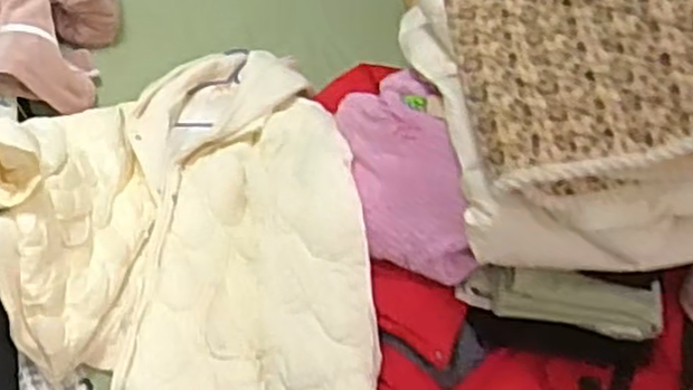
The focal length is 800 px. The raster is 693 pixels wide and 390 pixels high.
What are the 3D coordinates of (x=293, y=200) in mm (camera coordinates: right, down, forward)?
(-76, 7, 1103)

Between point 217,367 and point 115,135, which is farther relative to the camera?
point 115,135

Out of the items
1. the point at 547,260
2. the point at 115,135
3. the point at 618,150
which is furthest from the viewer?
the point at 115,135

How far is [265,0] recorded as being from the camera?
69.11 inches

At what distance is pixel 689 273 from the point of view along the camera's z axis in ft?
3.703

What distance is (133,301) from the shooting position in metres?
1.075

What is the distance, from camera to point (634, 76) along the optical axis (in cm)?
92.1

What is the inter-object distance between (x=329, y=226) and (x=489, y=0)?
1.128ft

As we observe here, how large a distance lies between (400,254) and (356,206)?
3.31 inches

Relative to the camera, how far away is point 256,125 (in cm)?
123.3

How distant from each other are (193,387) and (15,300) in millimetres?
248

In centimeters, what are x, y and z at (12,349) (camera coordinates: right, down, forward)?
(-40.7, 18.9, 93.0)

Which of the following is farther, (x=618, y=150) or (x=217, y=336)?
(x=217, y=336)

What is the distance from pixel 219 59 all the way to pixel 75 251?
0.464m

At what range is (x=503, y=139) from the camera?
90.9 centimetres

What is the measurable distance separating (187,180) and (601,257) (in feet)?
1.890

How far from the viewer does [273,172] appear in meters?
1.160

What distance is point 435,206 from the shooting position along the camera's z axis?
1.031 metres

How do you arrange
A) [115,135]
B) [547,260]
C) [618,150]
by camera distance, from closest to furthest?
1. [618,150]
2. [547,260]
3. [115,135]

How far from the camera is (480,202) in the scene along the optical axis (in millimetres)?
979

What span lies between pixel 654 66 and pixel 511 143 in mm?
168

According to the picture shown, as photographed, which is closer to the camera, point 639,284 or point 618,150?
point 618,150

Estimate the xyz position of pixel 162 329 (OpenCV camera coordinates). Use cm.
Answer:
(-24.5, 17.8, 104.2)
